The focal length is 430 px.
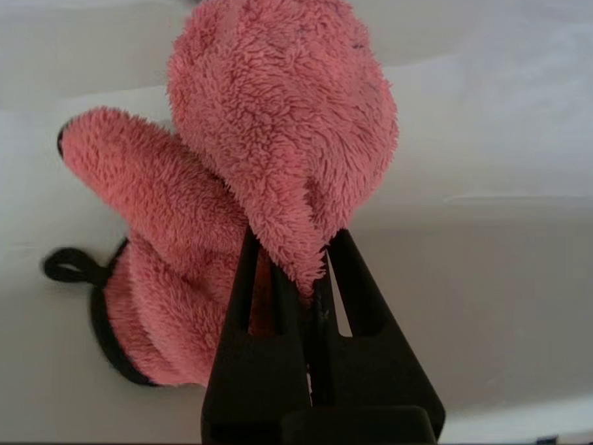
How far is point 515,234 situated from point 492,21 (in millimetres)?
121

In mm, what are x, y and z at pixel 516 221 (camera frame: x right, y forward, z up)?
(124, 252, 0)

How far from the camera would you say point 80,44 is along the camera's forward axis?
22.8 cm

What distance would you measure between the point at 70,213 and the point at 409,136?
0.203 m

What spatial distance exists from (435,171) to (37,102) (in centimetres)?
23.3

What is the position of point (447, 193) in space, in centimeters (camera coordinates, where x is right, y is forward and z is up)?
(8.6, 25.3, 1.6)

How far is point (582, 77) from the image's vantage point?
0.824 ft

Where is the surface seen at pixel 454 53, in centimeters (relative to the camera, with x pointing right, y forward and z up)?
(8.9, 25.1, 9.6)

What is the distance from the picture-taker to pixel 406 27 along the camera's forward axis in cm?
24.7

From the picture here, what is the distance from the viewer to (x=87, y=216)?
0.237 meters

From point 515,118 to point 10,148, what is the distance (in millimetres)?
290

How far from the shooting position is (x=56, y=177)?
0.234 m

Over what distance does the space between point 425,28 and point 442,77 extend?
0.095 feet

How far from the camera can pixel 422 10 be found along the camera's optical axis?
0.808 feet

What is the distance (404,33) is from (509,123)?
0.259 feet

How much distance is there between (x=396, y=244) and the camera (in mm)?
244

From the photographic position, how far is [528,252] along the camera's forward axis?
0.248 m

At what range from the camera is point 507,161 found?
254 mm
